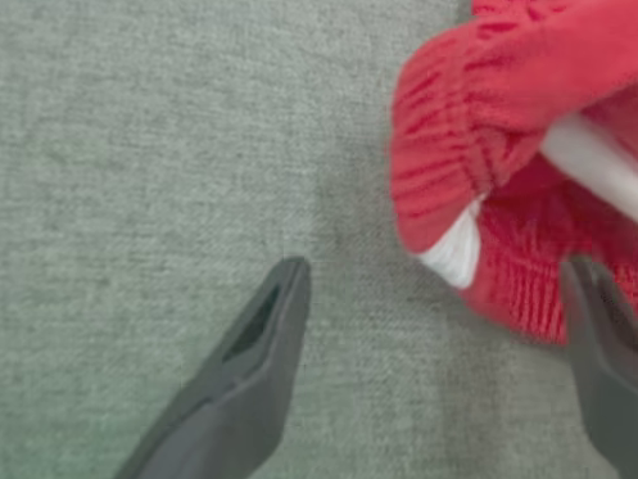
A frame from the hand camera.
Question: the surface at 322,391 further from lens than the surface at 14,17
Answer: No

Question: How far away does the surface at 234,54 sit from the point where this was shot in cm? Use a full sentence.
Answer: The depth of the surface at 234,54 is 13.8 centimeters.

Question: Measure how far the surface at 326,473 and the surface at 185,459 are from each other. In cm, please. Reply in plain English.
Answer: Straight-line distance, the surface at 326,473 to the surface at 185,459: 3.5 centimeters.

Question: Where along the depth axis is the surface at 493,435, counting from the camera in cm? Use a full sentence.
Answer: Seen from the camera, the surface at 493,435 lies at a depth of 10.9 centimeters.

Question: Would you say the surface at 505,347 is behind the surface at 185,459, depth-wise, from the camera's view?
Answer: Yes

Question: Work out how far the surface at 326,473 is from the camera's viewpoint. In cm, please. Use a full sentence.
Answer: The camera sees the surface at 326,473 at a depth of 10.0 centimeters.

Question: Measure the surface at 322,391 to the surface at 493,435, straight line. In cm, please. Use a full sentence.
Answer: The surface at 493,435 lies at a distance from the surface at 322,391 of about 3.3 centimeters.

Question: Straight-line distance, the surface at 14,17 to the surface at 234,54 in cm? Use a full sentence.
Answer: The Euclidean distance from the surface at 14,17 to the surface at 234,54 measures 4.1 centimeters.

